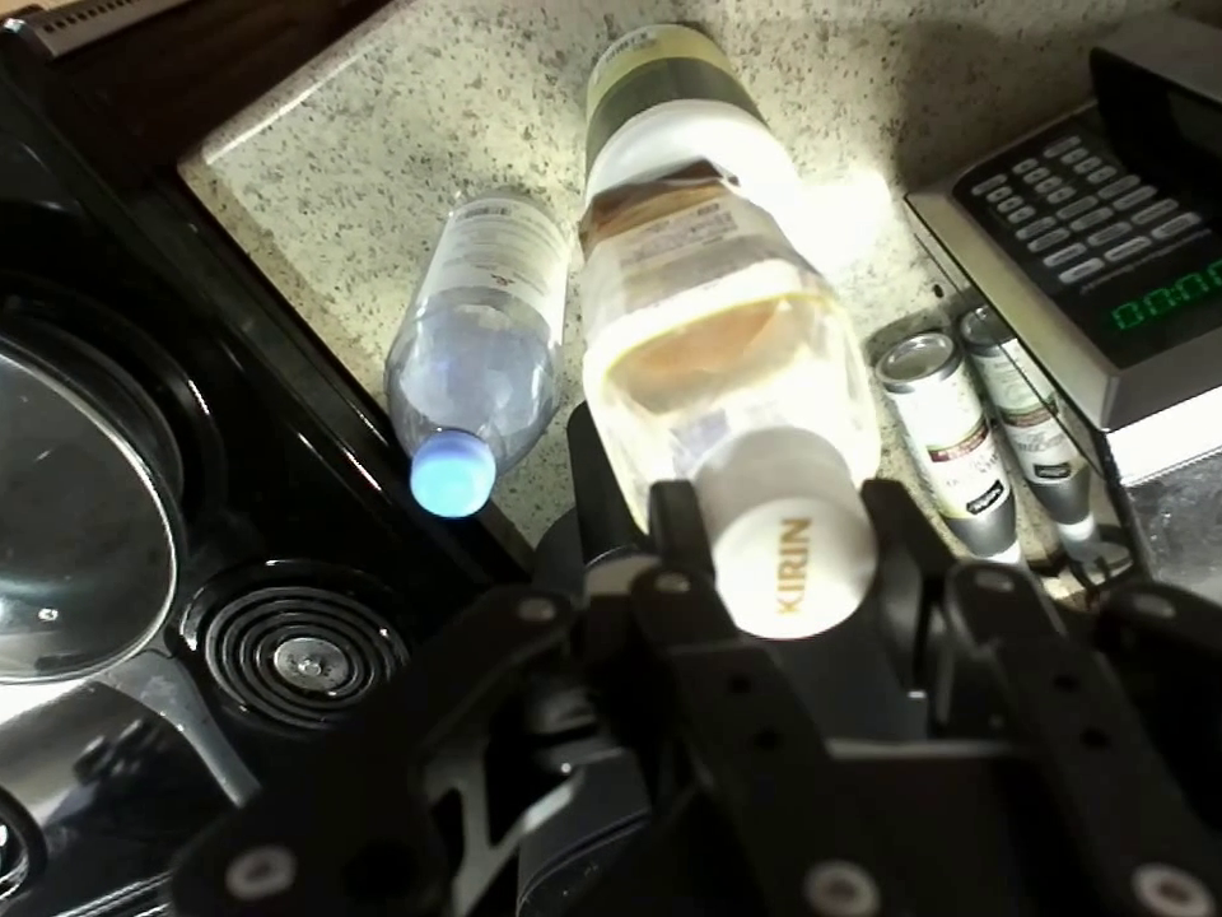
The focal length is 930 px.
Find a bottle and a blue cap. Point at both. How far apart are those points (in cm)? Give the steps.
Bottle: at (472, 364), depth ≈ 38.8 cm
Blue cap: at (455, 466), depth ≈ 35.5 cm
Difference across the image ≈ 4.2 cm
Depth difference = 38.8 − 35.5 = 3.3 cm
Distance = √(difference across the image² + depth difference²) = √(4.2² + 3.3²) = 5.3 cm
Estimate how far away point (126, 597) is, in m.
0.570
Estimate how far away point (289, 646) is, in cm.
67.0
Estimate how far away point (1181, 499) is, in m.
0.337
